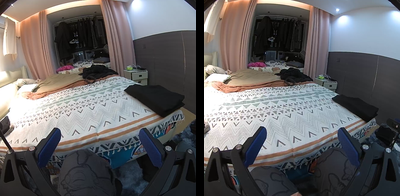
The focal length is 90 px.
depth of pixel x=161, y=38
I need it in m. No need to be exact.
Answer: From the lens, pixel x=161, y=38 is about 1.2 m away.
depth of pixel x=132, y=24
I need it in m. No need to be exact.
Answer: From the lens, pixel x=132, y=24 is about 1.8 m away.
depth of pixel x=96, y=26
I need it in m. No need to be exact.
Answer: From the lens, pixel x=96, y=26 is about 2.1 m away.
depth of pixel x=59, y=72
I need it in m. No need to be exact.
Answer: From the lens, pixel x=59, y=72 is about 2.0 m away.
